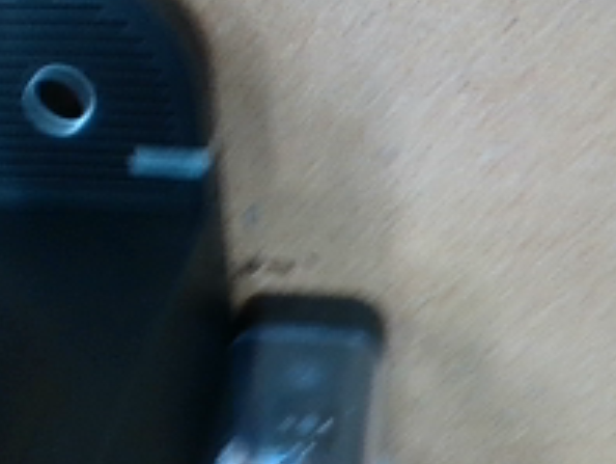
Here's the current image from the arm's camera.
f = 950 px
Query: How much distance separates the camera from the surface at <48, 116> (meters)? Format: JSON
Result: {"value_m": 0.408}
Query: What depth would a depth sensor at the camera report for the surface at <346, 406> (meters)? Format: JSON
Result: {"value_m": 0.447}
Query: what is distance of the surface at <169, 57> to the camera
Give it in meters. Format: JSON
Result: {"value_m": 0.385}
